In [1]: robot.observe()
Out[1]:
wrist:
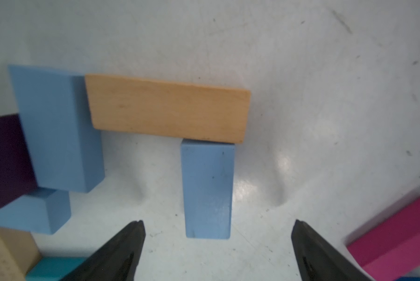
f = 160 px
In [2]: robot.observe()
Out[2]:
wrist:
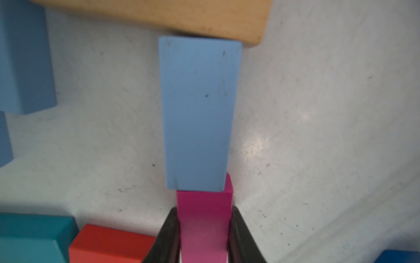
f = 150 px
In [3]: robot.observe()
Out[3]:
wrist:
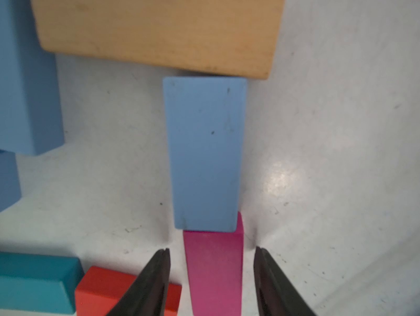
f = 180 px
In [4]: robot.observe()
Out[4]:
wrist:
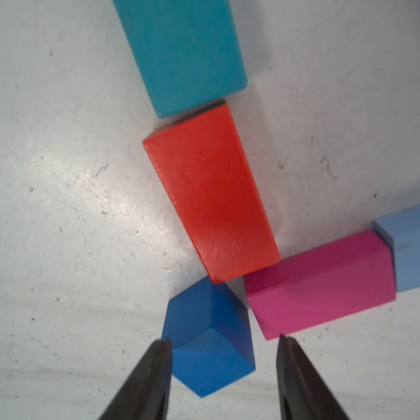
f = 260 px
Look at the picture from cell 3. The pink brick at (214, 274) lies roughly one centimetre from the fingertips.
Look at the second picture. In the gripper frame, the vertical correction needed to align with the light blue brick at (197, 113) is seven centimetres up.
